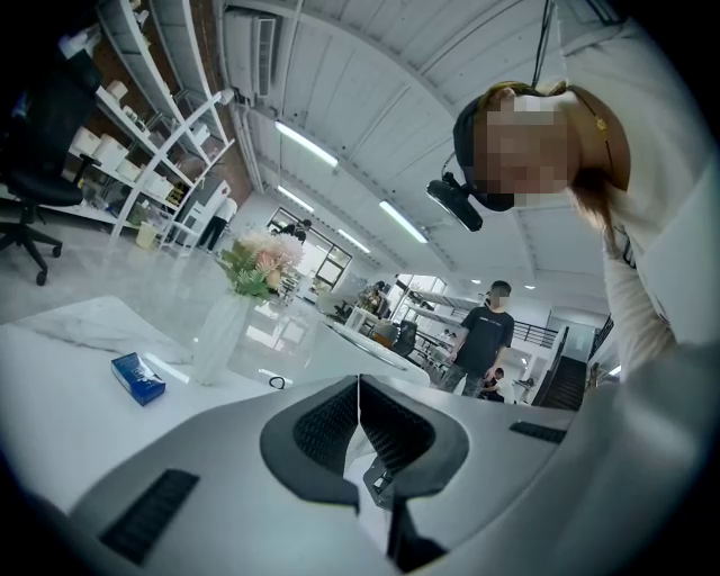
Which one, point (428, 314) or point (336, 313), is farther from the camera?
point (336, 313)

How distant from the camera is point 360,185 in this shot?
115.04 inches

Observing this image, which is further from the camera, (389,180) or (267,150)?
(267,150)

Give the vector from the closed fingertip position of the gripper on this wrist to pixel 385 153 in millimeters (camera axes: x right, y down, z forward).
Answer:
(393, -2159, 2096)

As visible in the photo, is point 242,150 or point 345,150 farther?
point 242,150

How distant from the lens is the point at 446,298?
137.46 inches

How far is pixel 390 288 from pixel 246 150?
224.56 inches

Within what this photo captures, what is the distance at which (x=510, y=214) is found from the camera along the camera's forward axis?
1.667m

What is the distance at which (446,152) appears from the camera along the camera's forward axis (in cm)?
169.5

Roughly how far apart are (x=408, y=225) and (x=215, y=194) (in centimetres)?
389.7

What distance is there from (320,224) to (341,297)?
258.2 centimetres

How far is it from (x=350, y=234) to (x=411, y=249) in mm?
1995

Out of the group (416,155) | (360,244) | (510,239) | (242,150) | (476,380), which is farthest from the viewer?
(360,244)

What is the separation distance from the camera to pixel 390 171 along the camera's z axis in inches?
98.59

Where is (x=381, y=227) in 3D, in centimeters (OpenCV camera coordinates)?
(60.7, -164.1, 441.2)

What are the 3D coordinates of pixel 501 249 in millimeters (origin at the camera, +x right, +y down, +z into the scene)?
(2655, -728, 2571)

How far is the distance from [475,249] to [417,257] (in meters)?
1.896

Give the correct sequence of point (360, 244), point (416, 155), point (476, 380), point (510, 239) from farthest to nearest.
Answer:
point (360, 244), point (510, 239), point (416, 155), point (476, 380)

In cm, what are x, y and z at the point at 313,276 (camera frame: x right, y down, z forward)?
(-152.8, -38.7, 542.4)

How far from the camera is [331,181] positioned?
3.572 m

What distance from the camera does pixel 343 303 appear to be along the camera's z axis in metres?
5.655

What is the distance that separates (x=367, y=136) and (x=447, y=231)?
2.287 meters

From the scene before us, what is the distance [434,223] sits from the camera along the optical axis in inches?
117.89

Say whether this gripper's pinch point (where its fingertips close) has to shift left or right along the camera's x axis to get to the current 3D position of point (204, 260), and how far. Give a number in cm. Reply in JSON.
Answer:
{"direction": "left", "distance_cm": 326.9}

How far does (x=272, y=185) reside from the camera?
4.691 meters

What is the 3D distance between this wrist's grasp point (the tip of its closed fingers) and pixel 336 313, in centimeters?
566.0

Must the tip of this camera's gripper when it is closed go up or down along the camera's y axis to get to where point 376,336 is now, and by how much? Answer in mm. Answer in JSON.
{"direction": "down", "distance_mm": 858}
